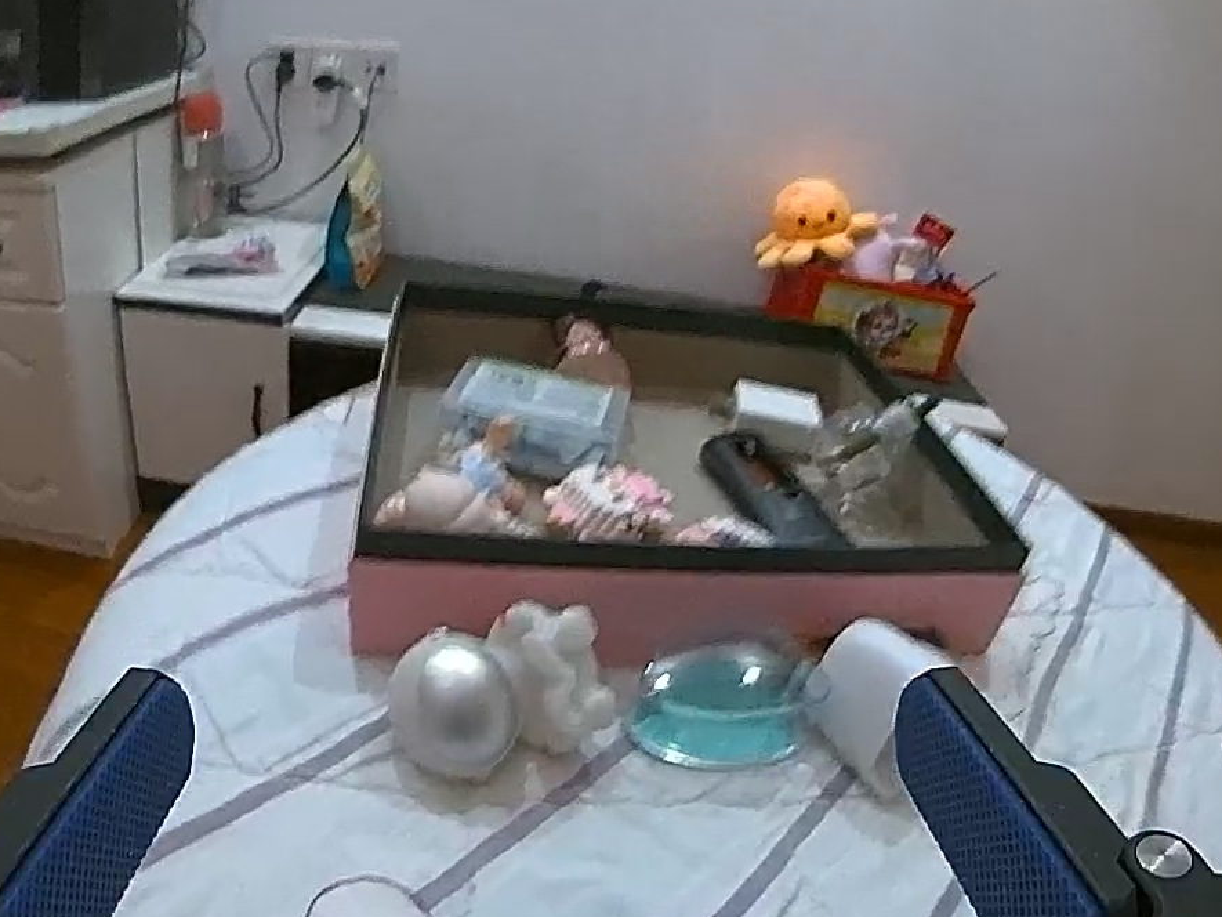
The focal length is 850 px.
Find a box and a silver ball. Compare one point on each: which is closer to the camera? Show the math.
Box: pixel (952, 583), depth ≈ 32.0 cm
Silver ball: pixel (453, 707), depth ≈ 25.4 cm
Depths: 25.4 < 32.0
Closer: silver ball
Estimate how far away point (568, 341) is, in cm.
47.4
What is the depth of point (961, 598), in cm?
32.5
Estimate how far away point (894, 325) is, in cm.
135.9
